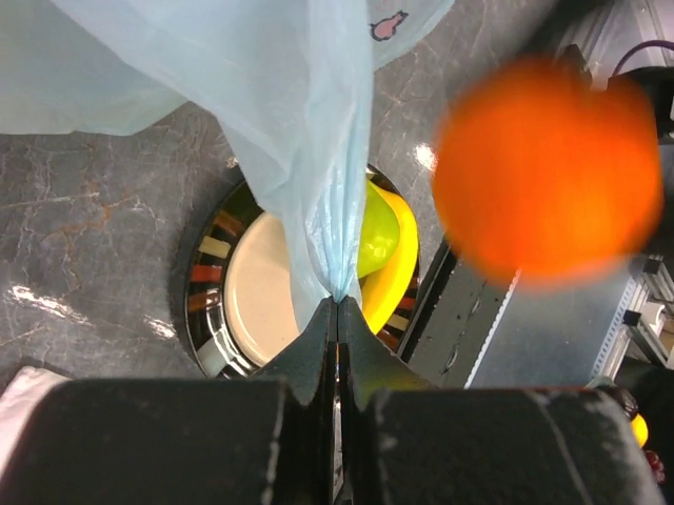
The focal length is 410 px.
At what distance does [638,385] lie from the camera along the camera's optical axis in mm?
877

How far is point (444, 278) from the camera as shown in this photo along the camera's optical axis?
0.474 m

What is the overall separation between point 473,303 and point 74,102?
1.444ft

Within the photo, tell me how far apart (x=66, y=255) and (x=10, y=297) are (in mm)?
38

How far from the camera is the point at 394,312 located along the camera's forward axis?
0.397m

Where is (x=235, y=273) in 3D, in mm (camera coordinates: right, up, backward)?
(-80, -14, -308)

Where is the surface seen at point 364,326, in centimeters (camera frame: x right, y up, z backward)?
(0.6, -2.0, -11.4)

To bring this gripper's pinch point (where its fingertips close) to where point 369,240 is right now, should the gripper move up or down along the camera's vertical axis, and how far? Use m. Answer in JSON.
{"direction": "up", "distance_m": 0.028}

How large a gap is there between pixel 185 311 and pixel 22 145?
0.137 metres

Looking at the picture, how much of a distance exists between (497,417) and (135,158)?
0.953 feet

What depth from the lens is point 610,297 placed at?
2.412ft

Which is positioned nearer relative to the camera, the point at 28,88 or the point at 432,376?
the point at 28,88

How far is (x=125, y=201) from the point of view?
0.271 m

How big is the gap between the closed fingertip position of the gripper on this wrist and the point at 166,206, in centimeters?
19.0

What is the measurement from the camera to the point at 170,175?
0.931 feet

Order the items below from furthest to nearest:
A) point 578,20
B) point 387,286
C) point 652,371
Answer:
point 652,371 → point 578,20 → point 387,286

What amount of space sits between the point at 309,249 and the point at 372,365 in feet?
0.198

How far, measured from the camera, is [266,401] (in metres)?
0.033

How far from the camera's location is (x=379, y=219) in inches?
11.84

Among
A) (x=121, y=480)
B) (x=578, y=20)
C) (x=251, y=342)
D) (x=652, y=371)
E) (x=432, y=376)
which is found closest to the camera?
(x=121, y=480)

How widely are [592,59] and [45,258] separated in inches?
26.42

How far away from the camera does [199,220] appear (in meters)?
0.301

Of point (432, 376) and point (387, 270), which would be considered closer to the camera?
point (387, 270)

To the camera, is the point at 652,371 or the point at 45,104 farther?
the point at 652,371

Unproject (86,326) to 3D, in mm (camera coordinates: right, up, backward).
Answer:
(-169, -48, -271)

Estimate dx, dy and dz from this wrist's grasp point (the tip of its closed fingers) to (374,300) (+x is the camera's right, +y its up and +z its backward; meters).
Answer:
(0.029, -0.022, -0.211)

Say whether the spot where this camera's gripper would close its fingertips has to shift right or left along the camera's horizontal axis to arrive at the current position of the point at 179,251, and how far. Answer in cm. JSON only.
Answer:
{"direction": "left", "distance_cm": 11.6}
